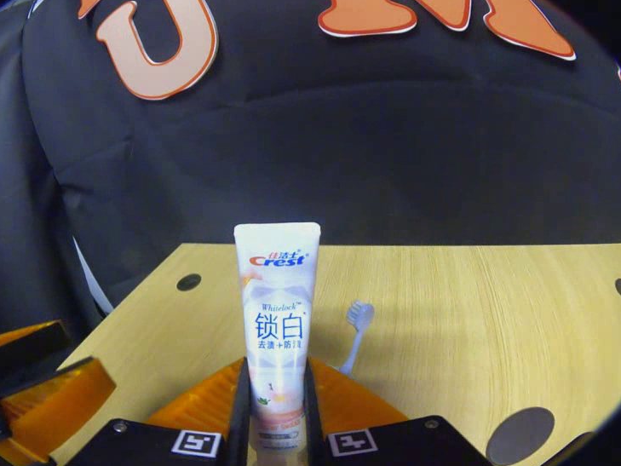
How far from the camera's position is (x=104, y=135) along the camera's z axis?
0.434m

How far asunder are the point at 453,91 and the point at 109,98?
61.3 centimetres

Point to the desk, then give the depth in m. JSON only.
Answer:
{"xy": [476, 330], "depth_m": 0.242}

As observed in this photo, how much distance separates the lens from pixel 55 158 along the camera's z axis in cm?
42.3

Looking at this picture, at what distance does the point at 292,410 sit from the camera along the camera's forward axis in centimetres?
10.7

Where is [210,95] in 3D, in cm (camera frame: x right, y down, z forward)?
(-15.2, -25.5, 37.2)

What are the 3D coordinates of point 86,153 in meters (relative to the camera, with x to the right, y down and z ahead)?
(-0.495, -0.215, 0.443)

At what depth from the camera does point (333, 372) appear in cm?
12.1

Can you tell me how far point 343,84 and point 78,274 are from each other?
776 mm

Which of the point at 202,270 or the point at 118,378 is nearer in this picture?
the point at 118,378

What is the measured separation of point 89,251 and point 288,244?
2.471 feet

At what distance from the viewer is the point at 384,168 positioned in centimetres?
37.8

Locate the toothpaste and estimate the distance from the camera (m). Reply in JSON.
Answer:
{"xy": [275, 330], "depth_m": 0.111}

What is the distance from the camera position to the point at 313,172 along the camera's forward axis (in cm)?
41.9

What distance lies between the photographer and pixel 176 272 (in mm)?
473

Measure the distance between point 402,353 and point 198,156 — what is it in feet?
1.533

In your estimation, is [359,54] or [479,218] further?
[479,218]

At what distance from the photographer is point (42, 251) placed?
0.429m

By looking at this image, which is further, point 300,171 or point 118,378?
point 300,171
